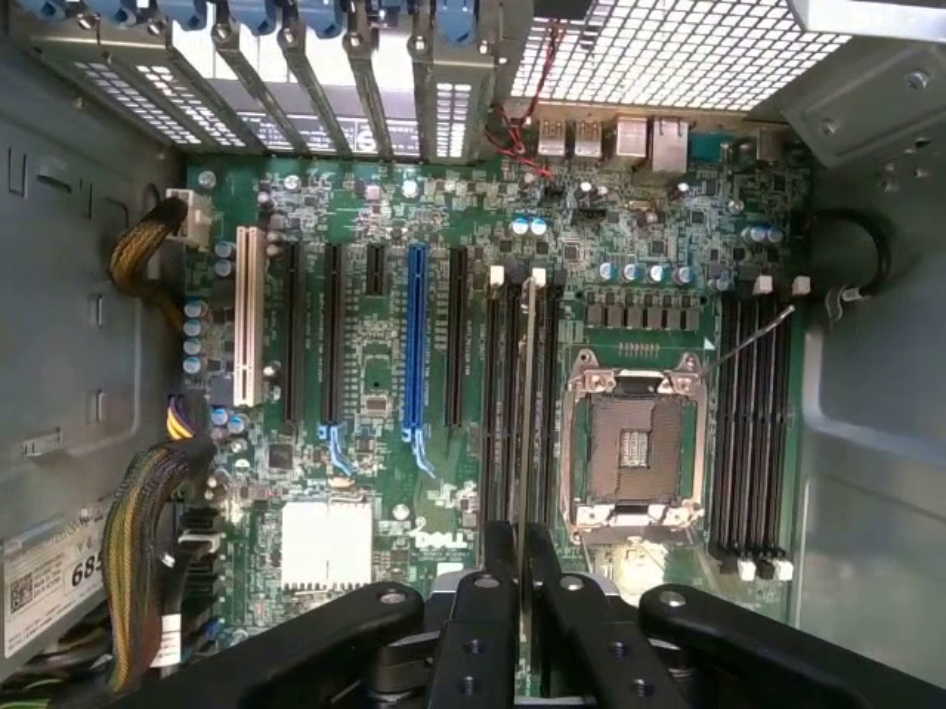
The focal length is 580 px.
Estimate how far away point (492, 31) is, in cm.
18.2
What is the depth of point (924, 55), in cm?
17.9
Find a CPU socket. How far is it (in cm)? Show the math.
Location: (627, 436)
Endpoints: (630, 527), (636, 369)
Apparent size = sqrt((636 - 630)**2 + (527 - 369)**2) = 158 px
Real size ~ 8.3 cm
Depth = focal length * real size / apparent size = 580 * 8.3 / 158 = 30.5 cm
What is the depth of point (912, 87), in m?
0.191
